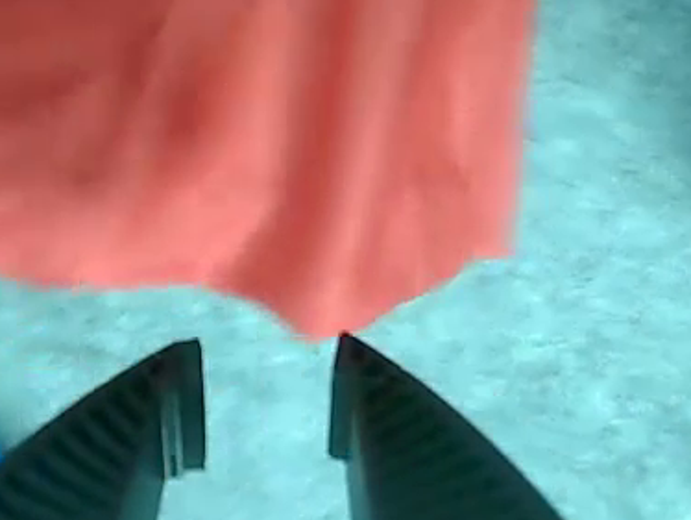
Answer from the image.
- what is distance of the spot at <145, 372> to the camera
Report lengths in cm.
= 12.0
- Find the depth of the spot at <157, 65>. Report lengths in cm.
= 16.8
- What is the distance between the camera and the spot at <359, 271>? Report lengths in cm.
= 19.8
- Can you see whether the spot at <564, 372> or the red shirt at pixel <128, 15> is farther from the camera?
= spot at <564, 372>
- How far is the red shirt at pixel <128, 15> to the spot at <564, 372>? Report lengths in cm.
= 13.7
